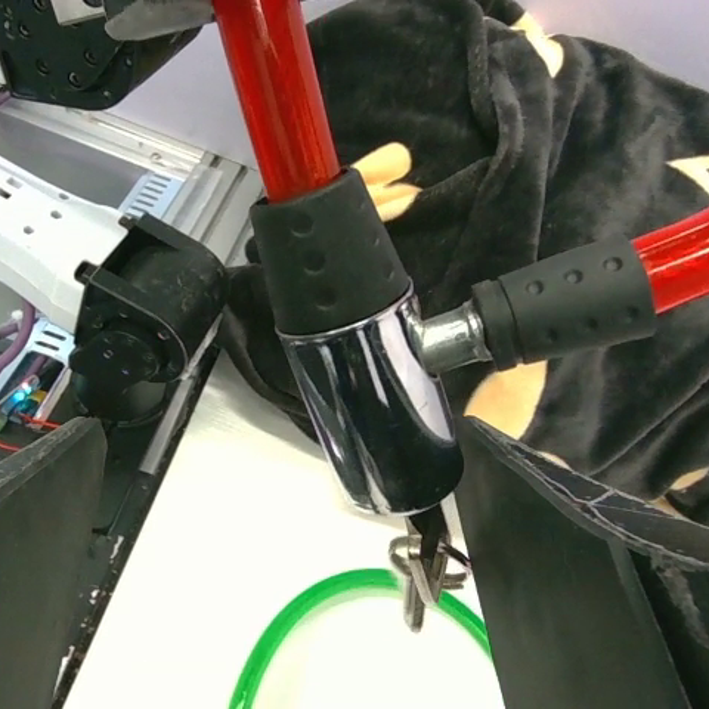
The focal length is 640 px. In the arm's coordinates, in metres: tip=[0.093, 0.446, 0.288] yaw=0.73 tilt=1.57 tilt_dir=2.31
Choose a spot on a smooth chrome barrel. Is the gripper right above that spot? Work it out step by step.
Smooth chrome barrel: at (375, 406)
Going straight down, the gripper lands at: (275, 428)
Gap right in the image ≈ 0.006 m
Gap up in the image ≈ -0.022 m (measured parallel to the ground, though from here the point appears above the landing spot)
Image right, in the arm's axes = (cos(yaw), sin(yaw)) = (cos(0.73), sin(0.73)) = (0.745, 0.667)
Image up, in the arm's axes = (-sin(yaw), cos(yaw)) = (-0.667, 0.745)
Move = gap right × image right + gap up × image up = 0.006 × (0.745, 0.667) + (-0.022) × (-0.667, 0.745) = (0.019, -0.012) m
New position = tip + move = (0.093, 0.446) + (0.019, -0.012) = (0.112, 0.434) m
Distance to move = √(0.019² + (-0.012)²) = 0.022 m
Lined up (within 0.02 m)? 0.022 ≥ 0.02, so no
